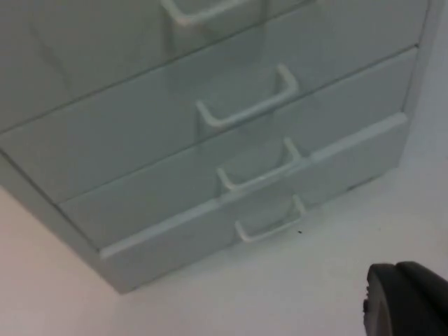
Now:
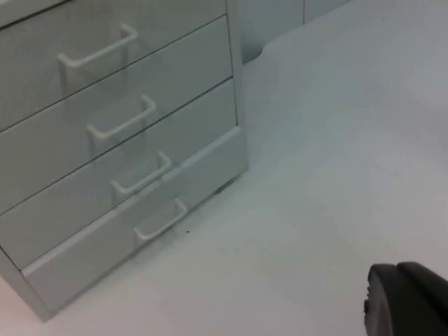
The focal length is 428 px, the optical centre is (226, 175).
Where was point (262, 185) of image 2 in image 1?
[413, 193]
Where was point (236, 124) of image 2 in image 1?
[402, 110]
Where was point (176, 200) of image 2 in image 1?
[294, 197]
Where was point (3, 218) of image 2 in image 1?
[79, 198]
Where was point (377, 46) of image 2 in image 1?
out of view
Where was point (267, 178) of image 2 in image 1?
[423, 185]
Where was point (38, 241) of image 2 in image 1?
[121, 224]
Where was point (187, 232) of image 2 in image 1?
[299, 232]
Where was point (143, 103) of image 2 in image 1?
[279, 79]
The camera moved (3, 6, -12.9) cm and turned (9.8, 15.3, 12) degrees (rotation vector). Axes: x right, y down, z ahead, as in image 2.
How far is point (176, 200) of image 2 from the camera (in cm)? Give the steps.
Match in image 1: (294, 197)
Lens distortion: small
Corrected for the turn = (294, 197) rotated by (-9.8, -15.3, -12) degrees = (191, 268)
Parallax in y = 268 - 200 = 68 px
Pixels from centre = 268 - 175 = 93 px
Depth = (focal length * move down - pixels from centre * move ahead) / parallax = (428 * 6 - 93 * (-12.9)) / 68 = (2568 - (-1199.7)) / 68 = 3767.7 / 68 = 55.4 cm
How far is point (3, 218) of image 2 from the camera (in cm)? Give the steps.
Match in image 1: (79, 198)
Lens distortion: small
Corrected for the turn = (79, 198) rotated by (-9.8, -15.3, -12) degrees = (-54, 331)
Parallax in y = 331 - 218 = 113 px
Pixels from centre = 331 - 175 = 156 px
Depth = (focal length * move down - pixels from centre * move ahead) / parallax = (428 * 6 - 156 * (-12.9)) / 113 = (2568 - (-2012.4)) / 113 = 4580.4 / 113 = 40.5 cm
